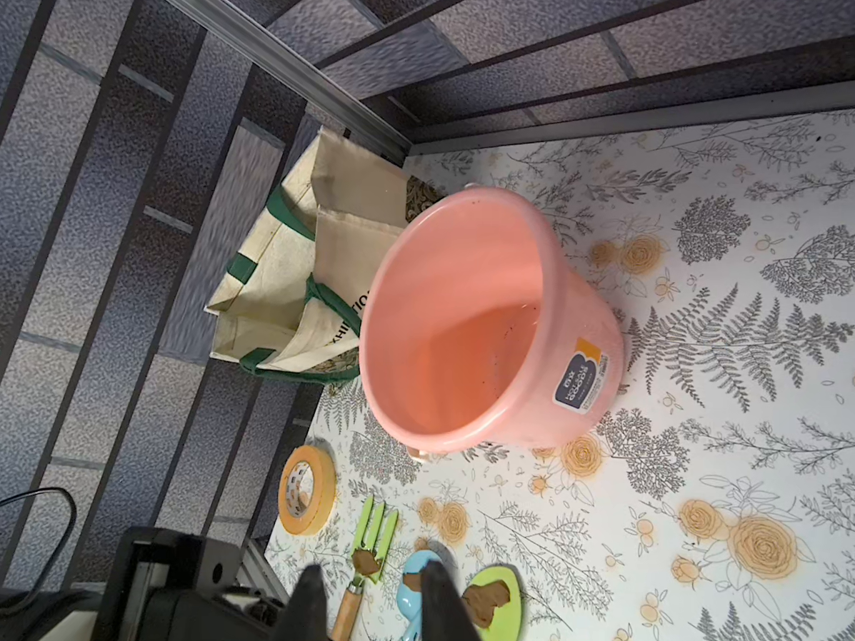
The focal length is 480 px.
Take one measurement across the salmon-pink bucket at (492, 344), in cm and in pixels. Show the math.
Actual span ≈ 20.0 cm
Edge pixels: (375, 415), (573, 272)
Span in pixels = sqrt((573 - 375)^2 + (415 - 272)^2) = 244 px
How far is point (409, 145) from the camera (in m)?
0.843
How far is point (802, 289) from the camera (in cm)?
37.3
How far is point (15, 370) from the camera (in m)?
0.616
